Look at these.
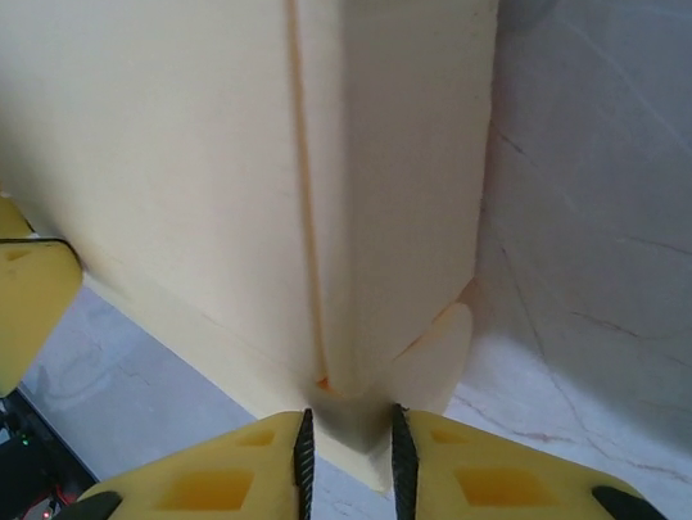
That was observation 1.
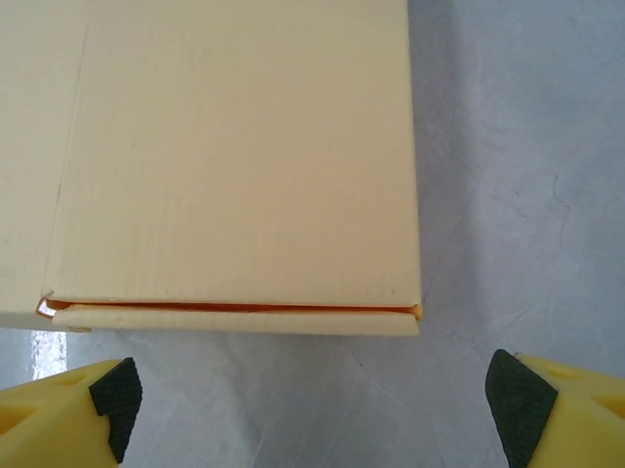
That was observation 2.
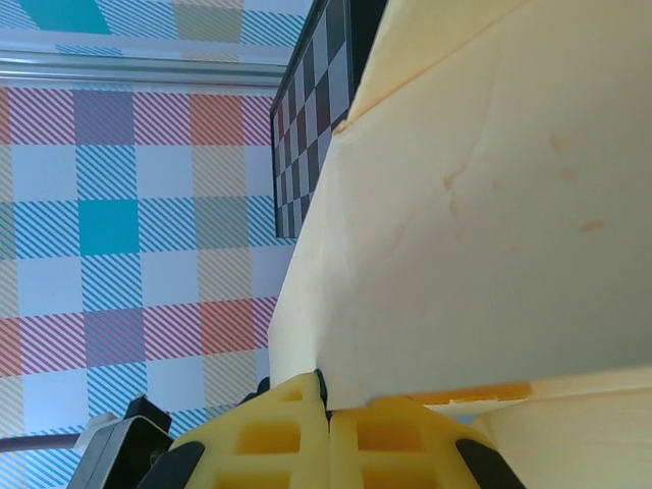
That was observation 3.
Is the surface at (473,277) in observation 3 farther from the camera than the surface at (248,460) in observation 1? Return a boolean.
false
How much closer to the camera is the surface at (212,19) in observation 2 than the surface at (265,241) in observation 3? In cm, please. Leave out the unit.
56.9
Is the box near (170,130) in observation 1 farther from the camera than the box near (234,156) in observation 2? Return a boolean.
false
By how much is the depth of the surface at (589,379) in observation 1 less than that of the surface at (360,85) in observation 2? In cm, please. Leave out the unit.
2.3
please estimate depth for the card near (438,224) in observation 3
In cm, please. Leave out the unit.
5.5
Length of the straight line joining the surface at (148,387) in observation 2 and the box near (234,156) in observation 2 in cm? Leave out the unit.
9.2
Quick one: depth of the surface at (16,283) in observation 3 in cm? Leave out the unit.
59.8
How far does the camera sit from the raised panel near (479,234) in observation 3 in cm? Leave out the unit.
5.0
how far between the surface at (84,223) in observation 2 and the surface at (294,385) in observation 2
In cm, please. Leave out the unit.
8.9
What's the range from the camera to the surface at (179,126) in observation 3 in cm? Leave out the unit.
66.1
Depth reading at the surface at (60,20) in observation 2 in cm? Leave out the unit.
12.1
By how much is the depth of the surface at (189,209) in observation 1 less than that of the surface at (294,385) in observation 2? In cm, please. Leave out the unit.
5.3
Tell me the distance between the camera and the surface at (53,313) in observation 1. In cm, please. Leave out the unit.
14.1
